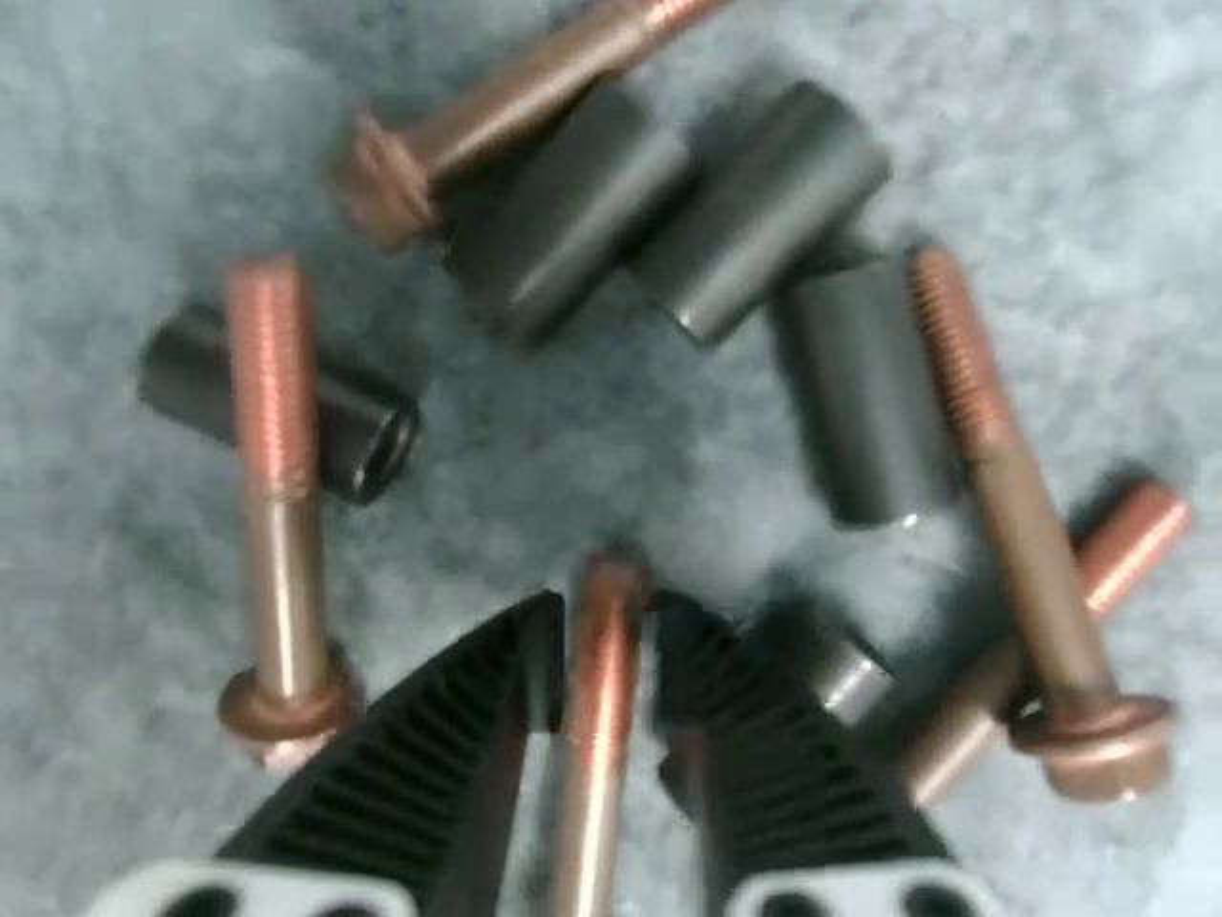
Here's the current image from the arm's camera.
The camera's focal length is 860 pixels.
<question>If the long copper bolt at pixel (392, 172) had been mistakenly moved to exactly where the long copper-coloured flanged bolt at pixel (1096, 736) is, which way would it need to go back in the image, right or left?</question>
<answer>Left</answer>
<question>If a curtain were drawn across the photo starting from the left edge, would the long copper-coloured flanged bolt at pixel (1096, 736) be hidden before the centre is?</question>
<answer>No</answer>
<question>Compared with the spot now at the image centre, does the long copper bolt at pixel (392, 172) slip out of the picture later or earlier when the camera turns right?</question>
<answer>Earlier</answer>
